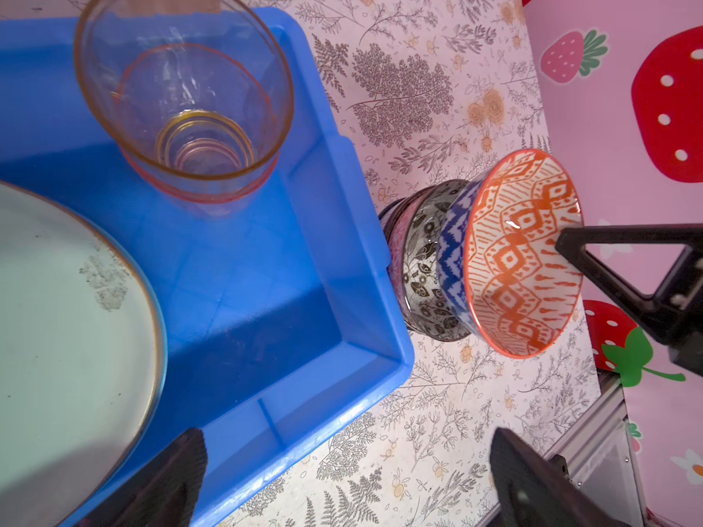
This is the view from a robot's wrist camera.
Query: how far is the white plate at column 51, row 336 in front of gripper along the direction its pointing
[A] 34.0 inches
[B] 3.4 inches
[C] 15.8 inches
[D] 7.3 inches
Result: [B]
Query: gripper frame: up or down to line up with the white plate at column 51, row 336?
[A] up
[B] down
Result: [B]
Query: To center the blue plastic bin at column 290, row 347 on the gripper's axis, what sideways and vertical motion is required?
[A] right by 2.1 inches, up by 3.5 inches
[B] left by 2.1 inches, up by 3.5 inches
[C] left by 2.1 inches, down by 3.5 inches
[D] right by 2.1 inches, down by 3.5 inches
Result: [C]
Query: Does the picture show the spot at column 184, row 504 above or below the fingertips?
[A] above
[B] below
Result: [B]
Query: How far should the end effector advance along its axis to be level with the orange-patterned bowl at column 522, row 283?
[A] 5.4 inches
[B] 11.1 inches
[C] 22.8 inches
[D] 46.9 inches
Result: [A]
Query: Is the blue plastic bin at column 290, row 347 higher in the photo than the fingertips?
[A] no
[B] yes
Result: [B]
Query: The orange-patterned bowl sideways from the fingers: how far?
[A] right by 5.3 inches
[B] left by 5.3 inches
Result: [A]
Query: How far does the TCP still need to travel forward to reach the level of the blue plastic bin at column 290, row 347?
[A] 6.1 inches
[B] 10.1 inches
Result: [A]
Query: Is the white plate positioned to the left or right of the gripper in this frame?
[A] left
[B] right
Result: [A]
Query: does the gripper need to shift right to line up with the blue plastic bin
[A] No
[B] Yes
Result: [A]
